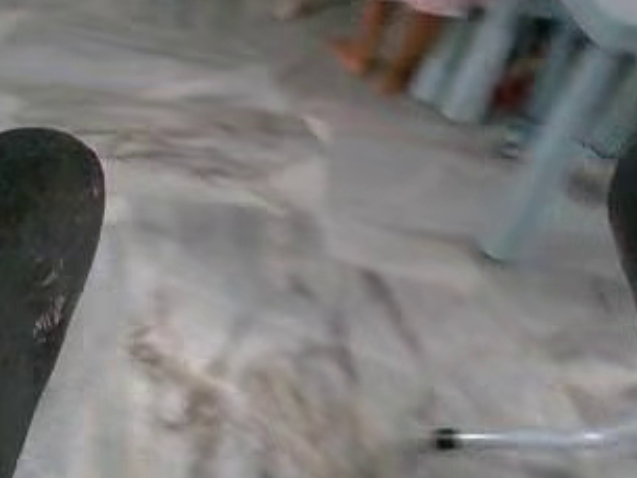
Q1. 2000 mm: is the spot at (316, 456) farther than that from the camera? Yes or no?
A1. No.

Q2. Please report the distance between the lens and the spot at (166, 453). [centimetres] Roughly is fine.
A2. 103 cm.

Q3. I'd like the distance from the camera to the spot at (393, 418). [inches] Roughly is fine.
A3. 45 in.

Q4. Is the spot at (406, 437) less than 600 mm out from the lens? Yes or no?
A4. No.

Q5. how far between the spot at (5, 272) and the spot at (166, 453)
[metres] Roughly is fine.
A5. 1.00 m.

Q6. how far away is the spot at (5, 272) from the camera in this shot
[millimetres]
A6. 76 mm.

